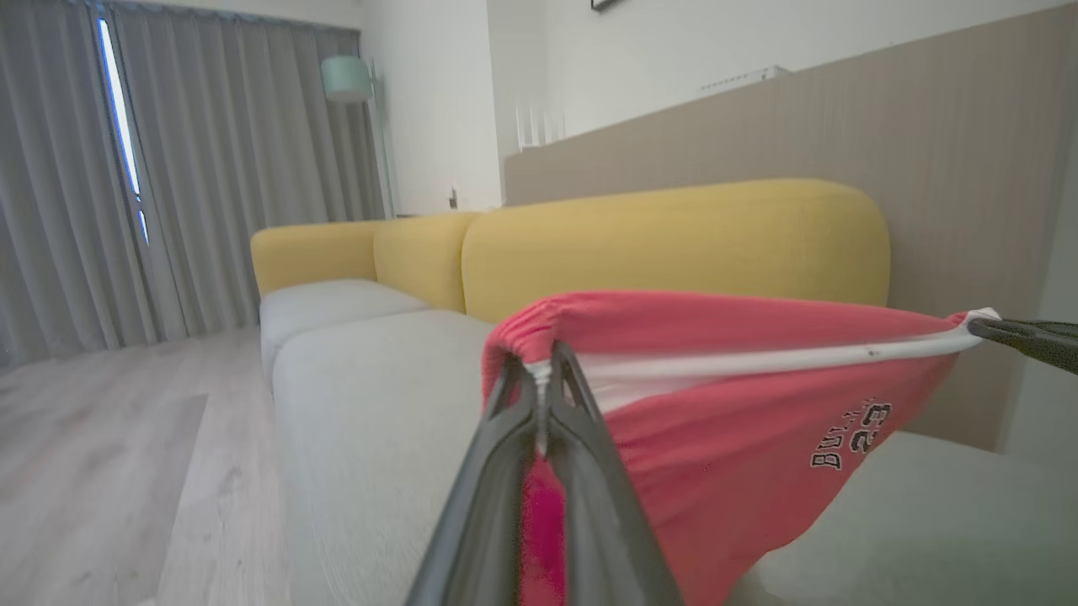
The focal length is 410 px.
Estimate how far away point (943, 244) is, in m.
0.638
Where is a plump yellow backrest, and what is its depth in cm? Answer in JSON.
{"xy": [765, 238], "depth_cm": 57.8}
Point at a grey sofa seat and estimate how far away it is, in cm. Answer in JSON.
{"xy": [376, 377], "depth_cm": 75.1}
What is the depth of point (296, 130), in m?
2.801
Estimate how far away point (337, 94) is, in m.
2.527
